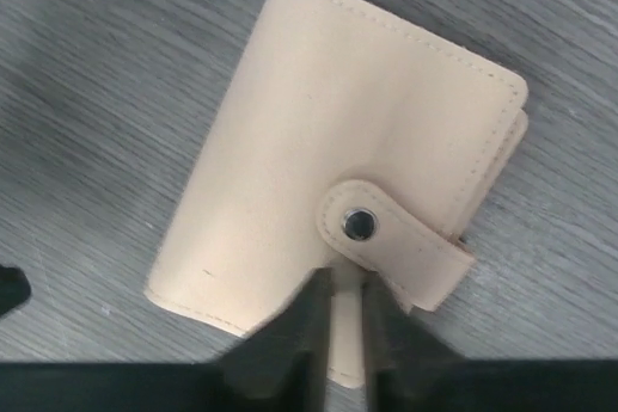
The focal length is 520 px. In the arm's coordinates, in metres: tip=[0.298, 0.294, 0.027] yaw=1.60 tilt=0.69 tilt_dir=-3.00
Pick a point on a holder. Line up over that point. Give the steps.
Holder: pixel (331, 130)
Where the gripper would land: (343, 282)
Offset right in the picture ~ -0.003 m
Offset up in the picture ~ 0.043 m
Picture right, in the arm's axes = (cos(yaw), sin(yaw)) = (cos(1.60), sin(1.60)) = (-0.029, 1.000)
Picture up, in the arm's axes = (-sin(yaw), cos(yaw)) = (-1.000, -0.029)
Move = offset right * picture right + offset up * picture up = -0.003 * (-0.029, 1.000) + 0.043 * (-1.000, -0.029) = (-0.043, -0.004) m
New position = tip + move = (0.298, 0.294) + (-0.043, -0.004) = (0.255, 0.290) m
Distance to move = sqrt((-0.043)**2 + (-0.004)**2) = 0.043 m
Lined up already (within 0.02 m)? 0.043 >= 0.02, so no
